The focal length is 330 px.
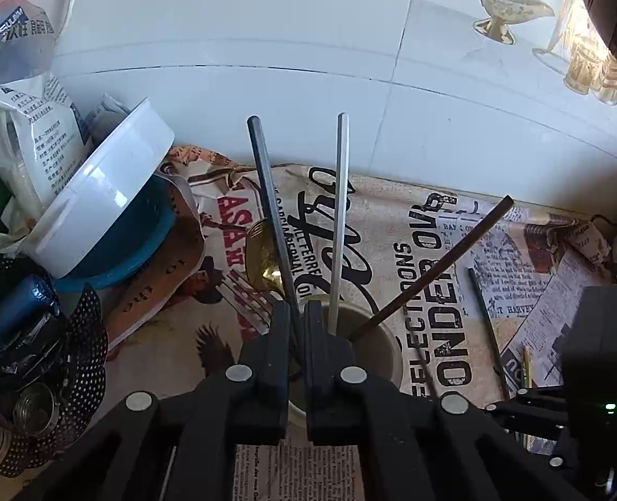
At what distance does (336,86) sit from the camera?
297 millimetres

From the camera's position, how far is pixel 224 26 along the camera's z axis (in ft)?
0.801

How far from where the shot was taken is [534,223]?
38.8 centimetres

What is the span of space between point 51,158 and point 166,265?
15.4cm

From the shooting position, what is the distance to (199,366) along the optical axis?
0.265 metres

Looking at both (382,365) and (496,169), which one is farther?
(496,169)

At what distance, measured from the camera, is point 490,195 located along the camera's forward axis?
0.401 meters

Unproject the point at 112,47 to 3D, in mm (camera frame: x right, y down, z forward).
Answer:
(-207, -210, 244)

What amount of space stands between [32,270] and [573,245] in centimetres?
71.8

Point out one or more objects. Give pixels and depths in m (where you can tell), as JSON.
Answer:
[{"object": "black strainer", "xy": [52, 364], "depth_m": 0.195}, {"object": "grey chopstick", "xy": [271, 205]}, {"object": "blue colander", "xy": [152, 232], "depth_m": 0.286}]

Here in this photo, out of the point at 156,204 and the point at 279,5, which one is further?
the point at 156,204

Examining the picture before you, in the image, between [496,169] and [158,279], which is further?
[496,169]

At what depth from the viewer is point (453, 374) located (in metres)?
0.284

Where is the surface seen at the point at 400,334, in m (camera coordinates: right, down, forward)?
(0.092, 0.084, 0.309)

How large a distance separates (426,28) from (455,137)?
0.452 ft

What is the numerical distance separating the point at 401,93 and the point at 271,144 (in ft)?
0.506

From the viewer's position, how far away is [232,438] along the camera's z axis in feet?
0.218

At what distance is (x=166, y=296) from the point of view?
27.5cm
